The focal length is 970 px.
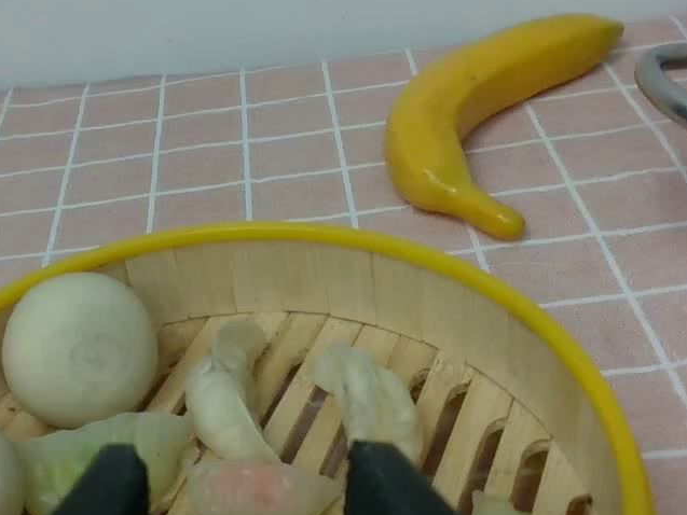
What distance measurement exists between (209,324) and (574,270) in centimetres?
13.9

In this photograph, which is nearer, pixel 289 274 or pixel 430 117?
pixel 289 274

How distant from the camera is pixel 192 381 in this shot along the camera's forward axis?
334 millimetres

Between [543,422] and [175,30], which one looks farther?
[175,30]

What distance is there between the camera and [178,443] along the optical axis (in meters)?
0.316

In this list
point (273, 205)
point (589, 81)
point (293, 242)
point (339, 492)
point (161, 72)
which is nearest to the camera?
point (339, 492)

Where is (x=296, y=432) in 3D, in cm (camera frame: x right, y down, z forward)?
(-1.6, 5.9, 32.6)

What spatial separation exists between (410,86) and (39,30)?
0.233m

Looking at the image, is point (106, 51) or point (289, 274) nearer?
point (289, 274)

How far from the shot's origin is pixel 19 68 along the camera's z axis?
0.567 m

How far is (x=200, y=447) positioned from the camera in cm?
32.2

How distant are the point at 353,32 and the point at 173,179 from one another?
17.2 cm

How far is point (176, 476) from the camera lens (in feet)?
1.015

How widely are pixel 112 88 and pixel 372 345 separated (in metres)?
0.266

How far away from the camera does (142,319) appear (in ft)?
1.102

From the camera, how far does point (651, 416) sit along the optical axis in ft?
1.053

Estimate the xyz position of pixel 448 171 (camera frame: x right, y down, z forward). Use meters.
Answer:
(0.043, -0.035, 0.412)

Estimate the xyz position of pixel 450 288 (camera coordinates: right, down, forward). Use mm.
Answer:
(35, 10, 332)

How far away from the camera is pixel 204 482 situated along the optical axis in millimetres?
293

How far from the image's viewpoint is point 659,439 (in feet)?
1.028

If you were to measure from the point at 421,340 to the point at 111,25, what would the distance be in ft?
1.008

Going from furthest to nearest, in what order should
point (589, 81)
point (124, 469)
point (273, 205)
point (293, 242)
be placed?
1. point (589, 81)
2. point (273, 205)
3. point (293, 242)
4. point (124, 469)

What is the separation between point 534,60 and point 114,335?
0.862 feet
